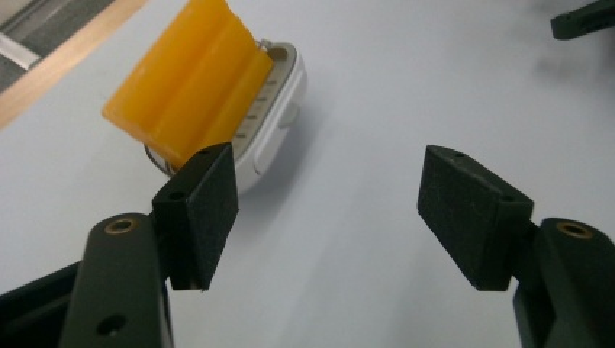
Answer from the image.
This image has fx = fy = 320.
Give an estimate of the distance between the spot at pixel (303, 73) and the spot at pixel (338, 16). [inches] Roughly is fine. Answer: Approximately 5 in.
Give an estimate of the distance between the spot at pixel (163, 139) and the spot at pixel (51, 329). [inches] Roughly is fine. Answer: Approximately 5 in.
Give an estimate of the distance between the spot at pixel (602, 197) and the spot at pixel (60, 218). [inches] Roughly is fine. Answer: Approximately 16 in.
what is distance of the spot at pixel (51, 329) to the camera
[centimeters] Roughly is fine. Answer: Depth: 6 cm.
